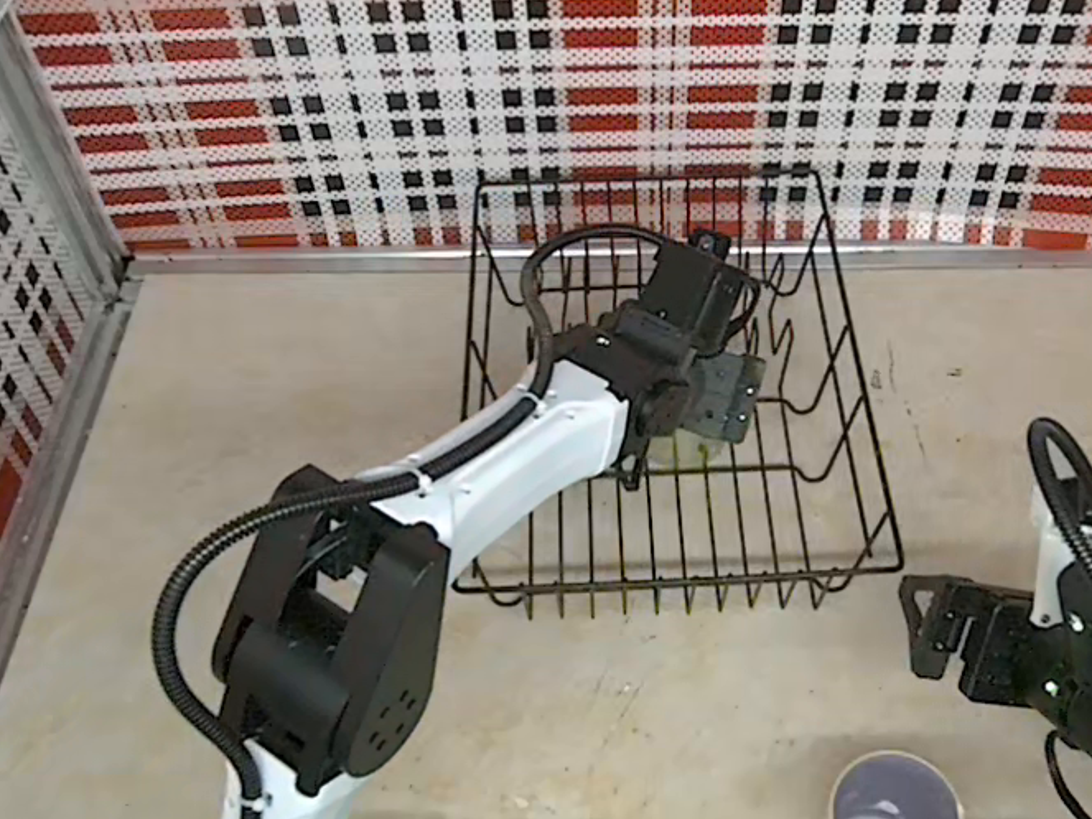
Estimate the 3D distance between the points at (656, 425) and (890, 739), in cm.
34.7
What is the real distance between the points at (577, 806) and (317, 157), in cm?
67.6
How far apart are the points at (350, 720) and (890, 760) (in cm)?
38.9
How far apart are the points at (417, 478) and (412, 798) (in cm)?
41.2
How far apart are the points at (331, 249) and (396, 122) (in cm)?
18.7
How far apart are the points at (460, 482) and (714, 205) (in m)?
0.62
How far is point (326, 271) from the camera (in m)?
1.28
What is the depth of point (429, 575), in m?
0.54
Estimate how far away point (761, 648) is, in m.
0.95
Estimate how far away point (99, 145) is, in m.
1.17
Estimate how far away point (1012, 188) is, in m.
1.24
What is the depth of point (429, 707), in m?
0.61
